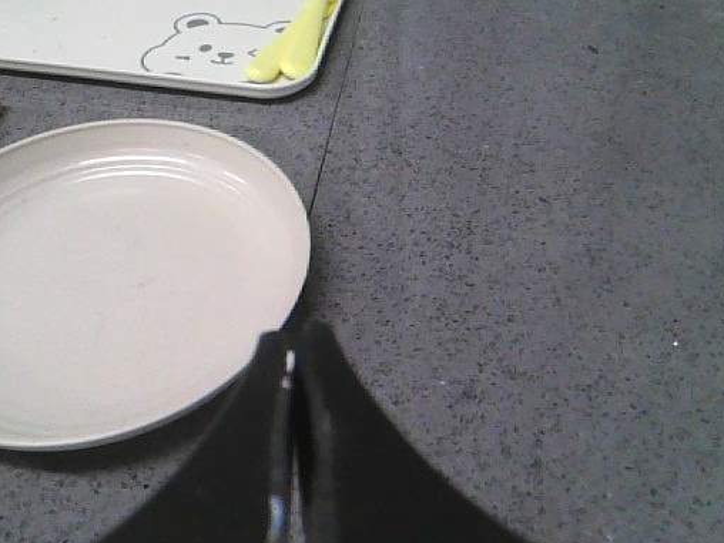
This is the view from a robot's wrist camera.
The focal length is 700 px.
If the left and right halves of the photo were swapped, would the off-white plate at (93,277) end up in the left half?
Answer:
no
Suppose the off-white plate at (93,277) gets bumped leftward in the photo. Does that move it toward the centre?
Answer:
no
